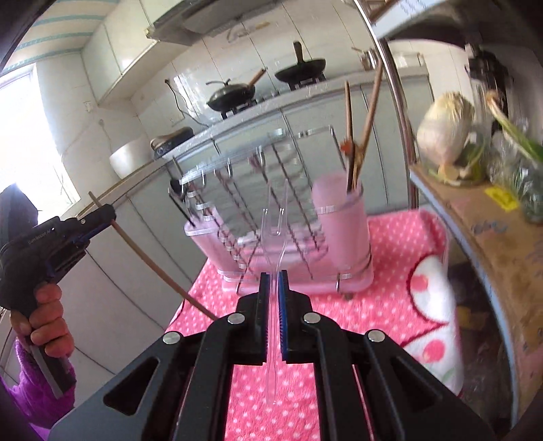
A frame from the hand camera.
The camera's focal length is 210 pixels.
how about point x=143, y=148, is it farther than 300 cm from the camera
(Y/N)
N
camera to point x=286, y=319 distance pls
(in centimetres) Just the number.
8.2
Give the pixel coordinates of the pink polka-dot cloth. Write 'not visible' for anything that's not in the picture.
x=390, y=271
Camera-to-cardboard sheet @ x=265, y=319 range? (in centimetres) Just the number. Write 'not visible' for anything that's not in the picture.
not visible
